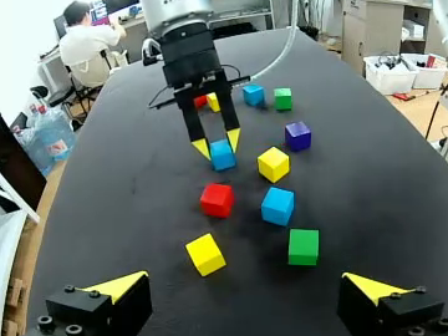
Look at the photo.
(1) Estimate, in the real 3D scene, the distance from the blue cube located at (279,200) to the green cube located at (304,240). [centimetres] A rough figure will do. Digits only.
Solution: 6
(2) Find the distance between the purple cube located at (296,132) and the yellow cube located at (208,259). [centimetres] A rough figure will do. Digits only.
Solution: 22
(3) Which has more distance from the camera: the blue cube located at (279,200) or the purple cube located at (296,132)?
Solution: purple cube
(4) Identify whichever of the red cube located at (219,197) and the green cube located at (304,240) lies farther from the camera.
Solution: red cube
(5) What gripper opening do I need for the blue cube located at (279,200) in centimetres? A rough figure will do. Digits only.
Solution: 4
(6) Say the depth of the yellow cube located at (208,259). [centimetres] A rough figure will do. Digits only.
Solution: 26
